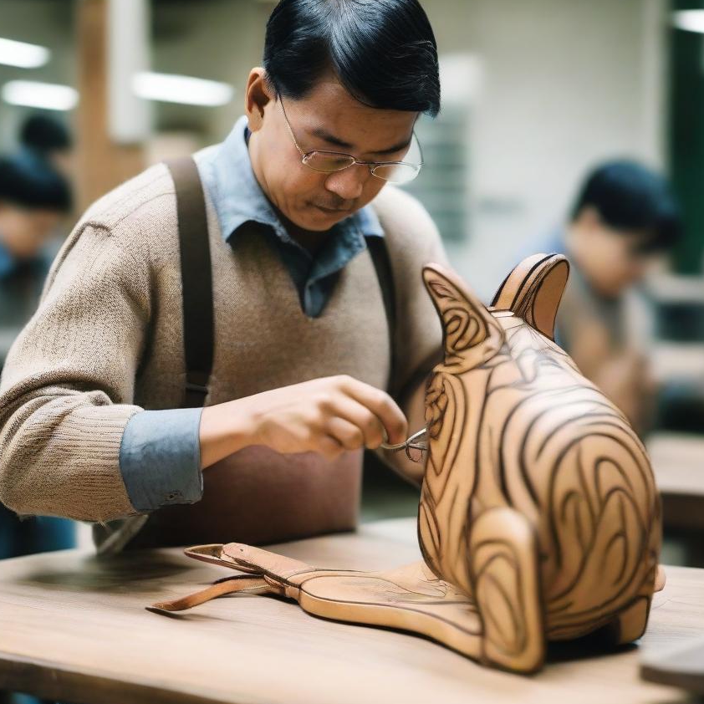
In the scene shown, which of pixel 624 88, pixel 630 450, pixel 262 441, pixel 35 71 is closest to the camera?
pixel 630 450

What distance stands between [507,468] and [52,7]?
7126 millimetres

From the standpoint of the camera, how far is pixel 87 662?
1135 mm

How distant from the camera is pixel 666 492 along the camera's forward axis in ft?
8.98

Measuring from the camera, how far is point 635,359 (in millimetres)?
3553

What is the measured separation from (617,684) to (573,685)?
42 mm

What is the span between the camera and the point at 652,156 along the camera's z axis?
5.97 m

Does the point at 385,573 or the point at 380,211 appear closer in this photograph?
the point at 385,573

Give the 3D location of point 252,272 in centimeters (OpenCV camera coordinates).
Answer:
(-14, -11, 166)

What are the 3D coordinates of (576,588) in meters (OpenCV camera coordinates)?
(0.22, 0.23, 1.11)

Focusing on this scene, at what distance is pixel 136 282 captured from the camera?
1542 mm

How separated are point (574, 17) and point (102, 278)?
18.2ft

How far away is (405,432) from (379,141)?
41 centimetres

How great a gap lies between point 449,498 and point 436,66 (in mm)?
614

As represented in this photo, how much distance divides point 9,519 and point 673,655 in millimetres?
2593

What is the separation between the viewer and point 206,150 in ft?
5.81

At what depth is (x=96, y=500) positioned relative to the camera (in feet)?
4.63

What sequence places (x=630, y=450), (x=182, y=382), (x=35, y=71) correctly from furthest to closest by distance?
(x=35, y=71), (x=182, y=382), (x=630, y=450)

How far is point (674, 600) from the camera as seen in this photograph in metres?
1.40

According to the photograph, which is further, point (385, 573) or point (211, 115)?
point (211, 115)

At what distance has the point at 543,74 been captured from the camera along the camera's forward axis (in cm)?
664

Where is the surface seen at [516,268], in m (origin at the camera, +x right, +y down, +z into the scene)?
(0.18, -0.09, 1.28)

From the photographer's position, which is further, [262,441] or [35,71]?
[35,71]
